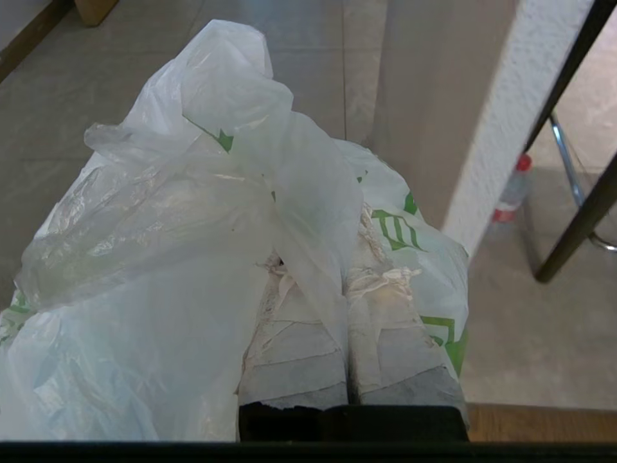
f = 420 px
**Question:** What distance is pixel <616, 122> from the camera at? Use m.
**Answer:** 1.234 metres

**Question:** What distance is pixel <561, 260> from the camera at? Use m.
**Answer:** 0.818 metres

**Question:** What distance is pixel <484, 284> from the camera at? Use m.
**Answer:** 0.886 metres

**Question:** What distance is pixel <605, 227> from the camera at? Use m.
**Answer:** 0.994 metres

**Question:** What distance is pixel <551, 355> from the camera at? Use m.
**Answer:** 0.786 metres

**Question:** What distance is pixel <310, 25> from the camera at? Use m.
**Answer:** 1.633 metres

